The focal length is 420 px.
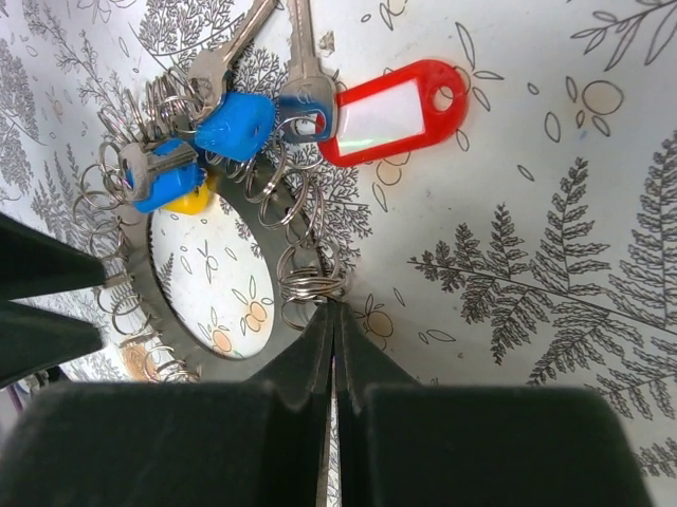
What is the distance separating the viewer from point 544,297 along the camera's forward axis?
11.1 cm

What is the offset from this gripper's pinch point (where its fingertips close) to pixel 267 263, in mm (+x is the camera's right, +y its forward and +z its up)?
(-27, 15, 17)

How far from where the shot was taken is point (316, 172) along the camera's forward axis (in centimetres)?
14.0

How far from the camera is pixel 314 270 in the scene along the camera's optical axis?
14.9 cm

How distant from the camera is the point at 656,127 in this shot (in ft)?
0.284

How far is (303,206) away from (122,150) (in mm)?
93

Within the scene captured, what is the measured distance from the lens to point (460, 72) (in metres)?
0.105

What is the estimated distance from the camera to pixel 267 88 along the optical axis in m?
0.140

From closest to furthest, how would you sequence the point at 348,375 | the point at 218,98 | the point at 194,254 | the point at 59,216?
1. the point at 348,375
2. the point at 218,98
3. the point at 194,254
4. the point at 59,216

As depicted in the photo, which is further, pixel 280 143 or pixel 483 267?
pixel 280 143

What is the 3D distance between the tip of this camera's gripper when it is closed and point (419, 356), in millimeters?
33

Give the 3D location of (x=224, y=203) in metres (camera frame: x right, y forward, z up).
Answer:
(-0.047, 0.171, 0.023)

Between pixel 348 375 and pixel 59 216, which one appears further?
pixel 59 216

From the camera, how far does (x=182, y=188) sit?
16.3cm

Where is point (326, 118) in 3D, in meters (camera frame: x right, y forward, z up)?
(-0.004, 0.126, 0.042)

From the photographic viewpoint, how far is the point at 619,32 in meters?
0.085

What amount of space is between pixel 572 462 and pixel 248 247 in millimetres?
152

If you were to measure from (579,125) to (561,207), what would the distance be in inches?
0.77

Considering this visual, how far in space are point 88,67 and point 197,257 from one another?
0.346 ft

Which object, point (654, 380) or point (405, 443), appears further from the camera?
point (654, 380)

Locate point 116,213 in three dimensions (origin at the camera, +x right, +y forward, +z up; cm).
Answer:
(-11.8, 21.9, 2.4)

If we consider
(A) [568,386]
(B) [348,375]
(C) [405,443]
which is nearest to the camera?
(C) [405,443]

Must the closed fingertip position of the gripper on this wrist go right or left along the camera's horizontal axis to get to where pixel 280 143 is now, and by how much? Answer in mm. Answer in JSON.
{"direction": "left", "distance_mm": 19}

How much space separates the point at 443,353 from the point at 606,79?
86 millimetres

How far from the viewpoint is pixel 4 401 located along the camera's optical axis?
54.8 cm

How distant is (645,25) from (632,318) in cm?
6.5

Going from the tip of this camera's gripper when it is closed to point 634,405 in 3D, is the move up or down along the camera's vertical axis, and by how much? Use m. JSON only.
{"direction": "down", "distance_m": 0.019}
